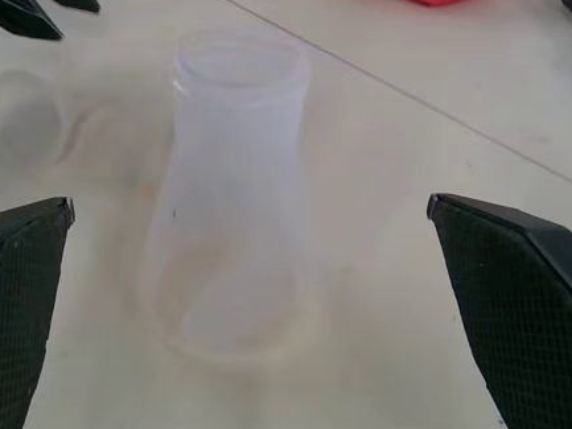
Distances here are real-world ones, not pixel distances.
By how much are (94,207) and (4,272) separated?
232 millimetres

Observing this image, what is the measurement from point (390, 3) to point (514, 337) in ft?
1.714

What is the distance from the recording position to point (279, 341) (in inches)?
9.49

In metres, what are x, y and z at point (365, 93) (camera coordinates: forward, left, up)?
(0.405, -0.061, 0.095)

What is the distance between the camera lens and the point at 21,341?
72 millimetres

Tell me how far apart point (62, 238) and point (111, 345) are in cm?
15.0

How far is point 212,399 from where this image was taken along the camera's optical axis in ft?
0.713

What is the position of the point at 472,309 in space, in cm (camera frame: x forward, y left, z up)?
(9.1, -3.1, -1.6)

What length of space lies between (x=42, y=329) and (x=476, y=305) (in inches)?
2.79

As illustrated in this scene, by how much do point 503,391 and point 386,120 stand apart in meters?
0.316

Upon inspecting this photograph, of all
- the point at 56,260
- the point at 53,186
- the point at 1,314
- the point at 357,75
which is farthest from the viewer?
the point at 357,75

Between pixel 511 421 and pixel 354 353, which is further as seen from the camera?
pixel 354 353

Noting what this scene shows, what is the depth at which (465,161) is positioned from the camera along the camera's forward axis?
356 millimetres

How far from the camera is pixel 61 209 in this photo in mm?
93

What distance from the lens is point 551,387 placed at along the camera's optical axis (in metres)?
0.072

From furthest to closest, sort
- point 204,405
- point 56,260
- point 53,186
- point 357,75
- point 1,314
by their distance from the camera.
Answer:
1. point 357,75
2. point 53,186
3. point 204,405
4. point 56,260
5. point 1,314

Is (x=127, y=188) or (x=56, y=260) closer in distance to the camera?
(x=56, y=260)

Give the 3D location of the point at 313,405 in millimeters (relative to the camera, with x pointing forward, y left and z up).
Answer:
(221, -11, -79)

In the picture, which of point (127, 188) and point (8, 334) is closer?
point (8, 334)

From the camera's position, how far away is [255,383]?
22.5 centimetres

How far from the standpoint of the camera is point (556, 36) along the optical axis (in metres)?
0.515

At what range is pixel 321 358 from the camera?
23.7cm

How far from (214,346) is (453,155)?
21.6cm
